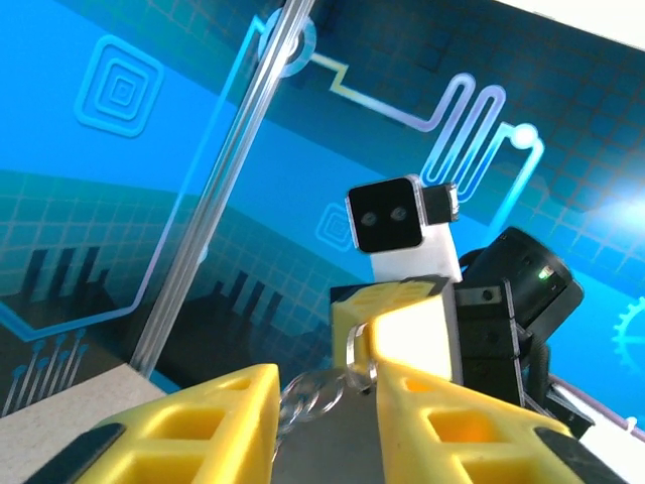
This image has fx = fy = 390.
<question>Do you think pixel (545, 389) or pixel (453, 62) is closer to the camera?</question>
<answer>pixel (545, 389)</answer>
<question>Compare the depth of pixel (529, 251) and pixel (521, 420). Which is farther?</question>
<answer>pixel (529, 251)</answer>
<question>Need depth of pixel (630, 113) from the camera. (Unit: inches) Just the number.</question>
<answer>23.2</answer>
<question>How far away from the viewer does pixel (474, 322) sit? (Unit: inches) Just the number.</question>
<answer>8.2</answer>
